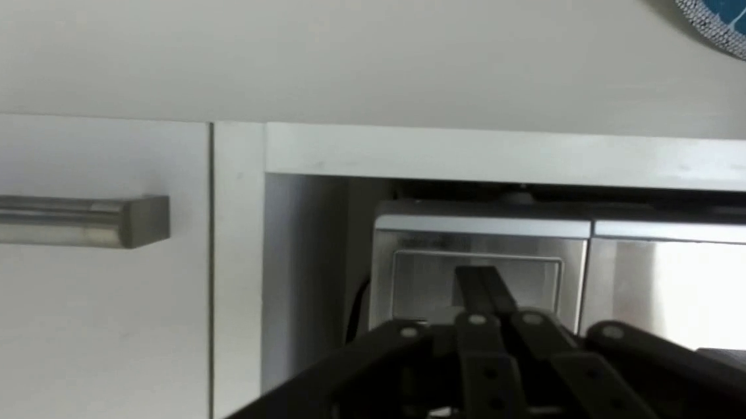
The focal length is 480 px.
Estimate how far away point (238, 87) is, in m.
0.524
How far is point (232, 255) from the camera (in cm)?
18.3
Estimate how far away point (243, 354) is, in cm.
18.8
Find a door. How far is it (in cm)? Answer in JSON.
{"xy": [691, 290], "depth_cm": 19.3}
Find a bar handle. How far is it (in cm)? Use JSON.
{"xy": [138, 223], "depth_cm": 16.1}
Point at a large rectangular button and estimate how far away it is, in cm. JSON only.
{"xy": [422, 279], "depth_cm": 19.3}
